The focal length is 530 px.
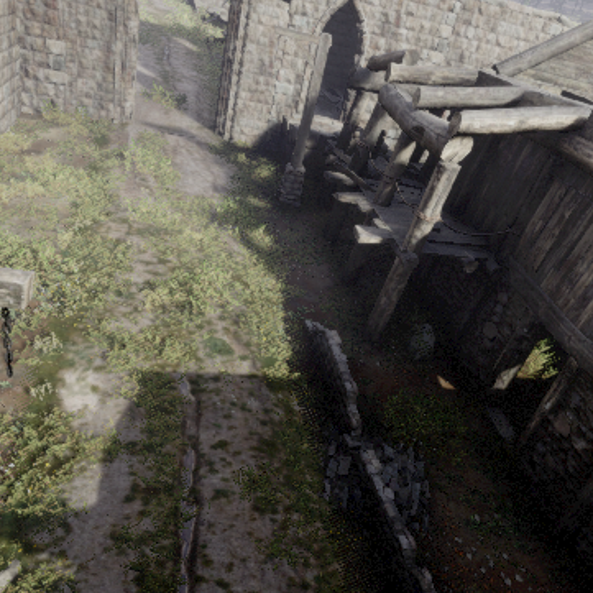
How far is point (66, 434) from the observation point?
7932 mm

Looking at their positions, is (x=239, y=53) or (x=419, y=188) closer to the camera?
(x=419, y=188)

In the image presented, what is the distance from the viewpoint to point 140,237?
13251 millimetres

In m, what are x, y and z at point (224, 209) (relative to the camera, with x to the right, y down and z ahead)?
(-2.05, -2.38, 15.17)

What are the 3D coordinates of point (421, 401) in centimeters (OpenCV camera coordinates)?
(237, 203, 986)

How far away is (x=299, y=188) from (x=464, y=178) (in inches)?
204

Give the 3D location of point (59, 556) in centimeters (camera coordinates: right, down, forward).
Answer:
(-301, 331, 632)

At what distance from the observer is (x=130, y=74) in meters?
18.8

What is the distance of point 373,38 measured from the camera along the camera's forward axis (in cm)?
1995

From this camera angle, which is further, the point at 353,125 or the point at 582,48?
the point at 353,125

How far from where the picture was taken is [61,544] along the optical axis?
6441mm

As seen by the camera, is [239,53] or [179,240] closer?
[179,240]

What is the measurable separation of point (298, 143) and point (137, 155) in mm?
4837

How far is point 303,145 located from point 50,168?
7.19m

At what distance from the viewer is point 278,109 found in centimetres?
2033

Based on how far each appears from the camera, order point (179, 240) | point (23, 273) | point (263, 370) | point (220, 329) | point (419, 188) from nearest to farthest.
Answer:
point (23, 273) < point (263, 370) < point (220, 329) < point (179, 240) < point (419, 188)

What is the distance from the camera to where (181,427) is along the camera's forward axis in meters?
8.59

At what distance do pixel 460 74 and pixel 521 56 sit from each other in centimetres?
162

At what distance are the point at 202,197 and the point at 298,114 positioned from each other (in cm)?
669

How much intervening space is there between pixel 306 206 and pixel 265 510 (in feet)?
37.4

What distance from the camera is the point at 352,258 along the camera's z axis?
44.9 ft

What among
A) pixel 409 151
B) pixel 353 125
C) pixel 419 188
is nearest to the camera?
pixel 409 151

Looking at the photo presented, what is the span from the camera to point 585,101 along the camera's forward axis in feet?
44.4
